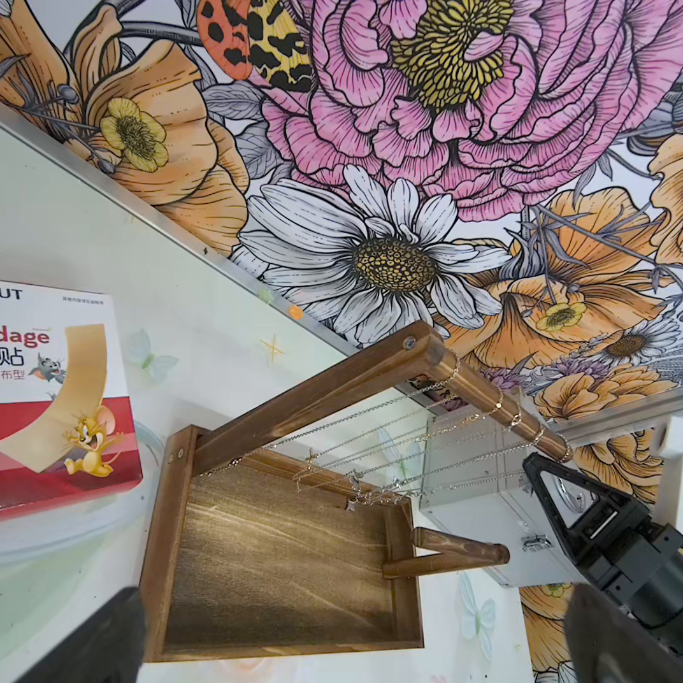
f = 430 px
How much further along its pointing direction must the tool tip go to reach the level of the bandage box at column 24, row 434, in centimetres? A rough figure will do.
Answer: 14 cm ahead.
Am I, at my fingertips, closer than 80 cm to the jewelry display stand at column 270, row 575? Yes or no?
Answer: yes
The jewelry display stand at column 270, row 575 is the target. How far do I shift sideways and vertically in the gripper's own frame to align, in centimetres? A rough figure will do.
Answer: Move the gripper 8 cm left and 24 cm down.
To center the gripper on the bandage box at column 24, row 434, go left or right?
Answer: I'd say left.
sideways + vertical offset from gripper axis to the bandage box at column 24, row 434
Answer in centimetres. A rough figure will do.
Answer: To line the gripper up with the bandage box at column 24, row 434 in its own frame, it should move 19 cm left and 6 cm down.
